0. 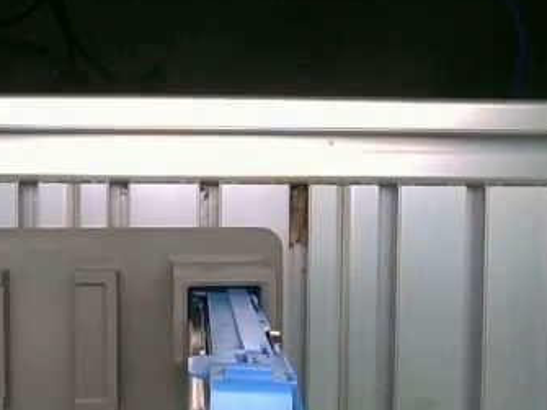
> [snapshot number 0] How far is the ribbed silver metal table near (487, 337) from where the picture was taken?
Approx. 31 cm.
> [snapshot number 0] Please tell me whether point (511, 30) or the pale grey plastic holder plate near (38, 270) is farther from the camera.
Point (511, 30).
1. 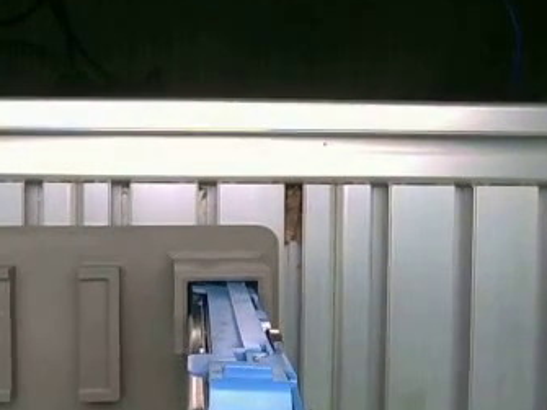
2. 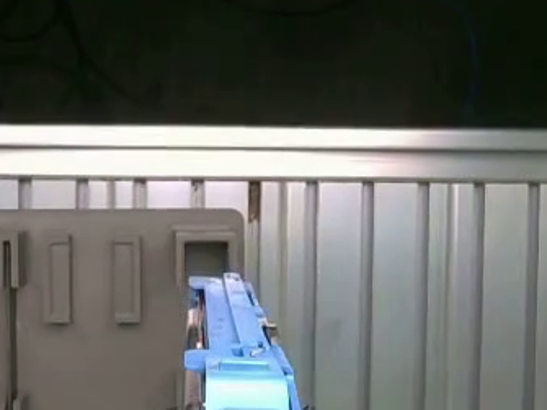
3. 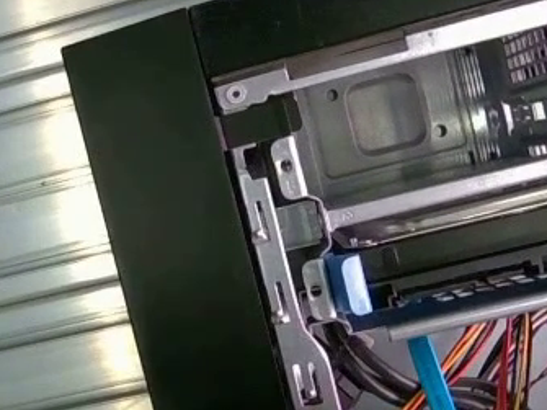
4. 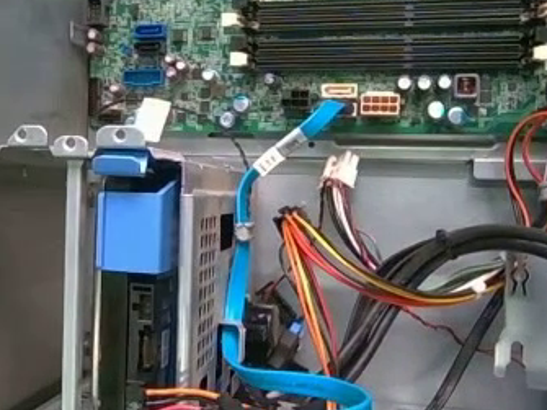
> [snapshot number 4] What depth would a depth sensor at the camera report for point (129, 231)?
Approx. 21 cm.
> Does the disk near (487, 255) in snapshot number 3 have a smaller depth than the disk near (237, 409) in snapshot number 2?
No.
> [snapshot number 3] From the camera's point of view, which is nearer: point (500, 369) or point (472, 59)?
Point (500, 369).
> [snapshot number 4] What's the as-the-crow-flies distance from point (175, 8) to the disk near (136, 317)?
Approx. 20 cm.
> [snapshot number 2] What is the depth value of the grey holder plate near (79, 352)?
Approx. 43 cm.
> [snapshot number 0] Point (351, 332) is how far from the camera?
Approx. 30 cm.
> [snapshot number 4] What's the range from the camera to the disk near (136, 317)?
Approx. 21 cm.
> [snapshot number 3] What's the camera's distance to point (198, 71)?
Approx. 17 cm.
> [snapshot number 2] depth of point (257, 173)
Approx. 45 cm.
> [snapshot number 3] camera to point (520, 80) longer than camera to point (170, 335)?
Yes.
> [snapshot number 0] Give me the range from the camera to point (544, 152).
Approx. 31 cm.
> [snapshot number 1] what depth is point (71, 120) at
Approx. 28 cm.
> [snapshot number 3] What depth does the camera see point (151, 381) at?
Approx. 17 cm.
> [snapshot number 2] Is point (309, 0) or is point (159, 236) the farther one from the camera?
Point (309, 0).
